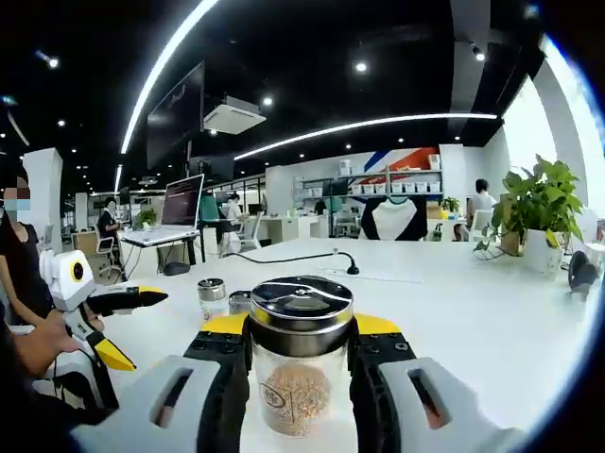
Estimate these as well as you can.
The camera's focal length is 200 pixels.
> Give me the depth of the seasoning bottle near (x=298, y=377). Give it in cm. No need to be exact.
~8 cm
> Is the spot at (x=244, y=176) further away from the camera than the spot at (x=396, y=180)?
yes
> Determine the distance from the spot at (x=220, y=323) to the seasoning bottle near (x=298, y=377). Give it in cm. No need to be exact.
~5 cm
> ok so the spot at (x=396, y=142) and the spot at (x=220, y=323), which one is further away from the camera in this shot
the spot at (x=396, y=142)
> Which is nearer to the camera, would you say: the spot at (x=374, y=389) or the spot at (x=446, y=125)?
the spot at (x=374, y=389)
